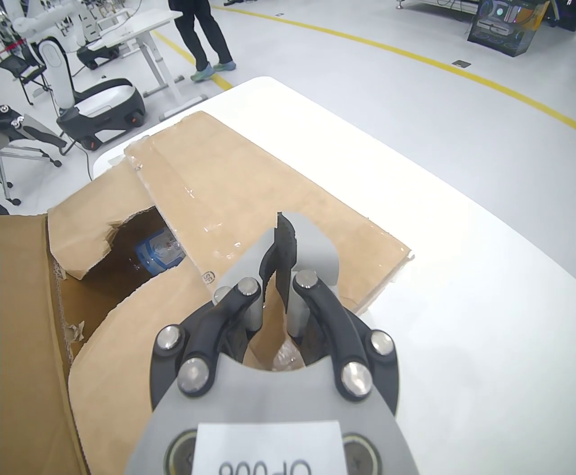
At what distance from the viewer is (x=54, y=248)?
208 mm

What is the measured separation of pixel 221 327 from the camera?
0.07m

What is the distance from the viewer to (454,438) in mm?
191

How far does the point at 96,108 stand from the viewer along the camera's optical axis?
162.4cm

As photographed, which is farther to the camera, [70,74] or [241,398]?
[70,74]

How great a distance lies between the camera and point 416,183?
354 mm

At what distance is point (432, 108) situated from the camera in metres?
1.40

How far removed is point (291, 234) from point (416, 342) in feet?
0.81

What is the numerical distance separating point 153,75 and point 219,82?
1046 mm

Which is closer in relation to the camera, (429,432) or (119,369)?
(119,369)

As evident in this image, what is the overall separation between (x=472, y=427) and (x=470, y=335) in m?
0.09

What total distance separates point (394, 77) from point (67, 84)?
2592 millimetres

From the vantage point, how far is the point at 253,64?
7.119ft

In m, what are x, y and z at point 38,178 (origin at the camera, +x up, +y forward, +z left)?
(0.475, 1.796, 2.092)

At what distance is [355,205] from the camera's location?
14.11 inches

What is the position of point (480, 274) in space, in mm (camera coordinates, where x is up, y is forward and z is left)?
(-56, 263, -271)

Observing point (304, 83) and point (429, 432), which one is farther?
point (304, 83)

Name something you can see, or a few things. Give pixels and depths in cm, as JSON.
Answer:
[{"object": "blue label", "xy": [157, 251], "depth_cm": 29.9}]
